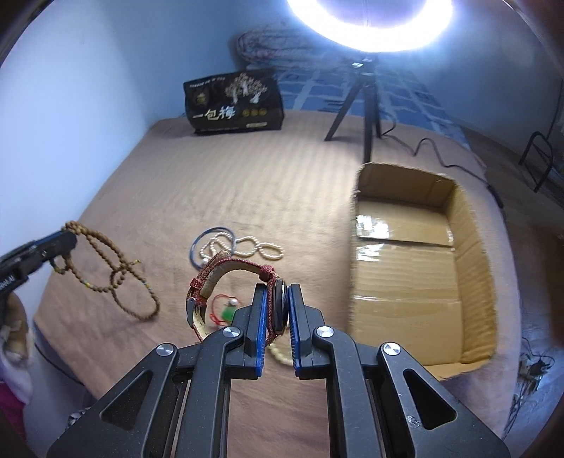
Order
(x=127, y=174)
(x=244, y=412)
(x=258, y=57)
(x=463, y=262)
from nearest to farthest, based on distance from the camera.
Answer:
(x=244, y=412) → (x=463, y=262) → (x=127, y=174) → (x=258, y=57)

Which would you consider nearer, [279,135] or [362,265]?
[362,265]

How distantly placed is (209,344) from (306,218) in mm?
254

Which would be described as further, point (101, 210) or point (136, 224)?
point (101, 210)

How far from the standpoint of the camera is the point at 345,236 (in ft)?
0.919

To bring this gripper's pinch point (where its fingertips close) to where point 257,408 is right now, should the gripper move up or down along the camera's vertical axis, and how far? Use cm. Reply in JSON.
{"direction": "down", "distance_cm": 14.8}

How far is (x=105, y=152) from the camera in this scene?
1.463ft

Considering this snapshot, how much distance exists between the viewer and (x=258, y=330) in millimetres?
80

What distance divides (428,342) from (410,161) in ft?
1.112

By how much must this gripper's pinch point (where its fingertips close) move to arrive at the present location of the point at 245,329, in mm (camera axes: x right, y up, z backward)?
(-14, -3, 47)

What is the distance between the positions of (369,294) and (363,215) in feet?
0.373

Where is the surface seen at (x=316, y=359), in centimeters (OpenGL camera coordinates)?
(1.4, -4.5, -6.8)

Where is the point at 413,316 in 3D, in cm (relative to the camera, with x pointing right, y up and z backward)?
(15.6, -9.4, -20.0)

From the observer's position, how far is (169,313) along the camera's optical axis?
0.247m

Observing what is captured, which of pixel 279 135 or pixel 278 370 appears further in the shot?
pixel 279 135

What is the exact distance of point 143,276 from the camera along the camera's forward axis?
0.283m

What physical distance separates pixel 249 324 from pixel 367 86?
0.382 metres

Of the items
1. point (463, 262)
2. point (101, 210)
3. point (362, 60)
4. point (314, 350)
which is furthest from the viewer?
point (101, 210)

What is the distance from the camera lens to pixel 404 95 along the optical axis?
618 mm

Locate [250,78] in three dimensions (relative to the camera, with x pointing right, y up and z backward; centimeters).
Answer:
(-5.8, 33.6, -37.7)

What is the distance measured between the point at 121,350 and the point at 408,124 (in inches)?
30.99

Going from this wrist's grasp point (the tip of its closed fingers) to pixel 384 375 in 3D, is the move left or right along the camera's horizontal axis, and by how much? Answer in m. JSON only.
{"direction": "right", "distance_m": 0.035}

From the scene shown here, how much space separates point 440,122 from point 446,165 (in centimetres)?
29.9

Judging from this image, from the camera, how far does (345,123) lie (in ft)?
1.489

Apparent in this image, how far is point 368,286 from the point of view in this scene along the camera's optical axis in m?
0.231

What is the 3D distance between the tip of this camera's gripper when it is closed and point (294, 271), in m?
0.134

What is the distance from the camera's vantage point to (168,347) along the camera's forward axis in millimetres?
65
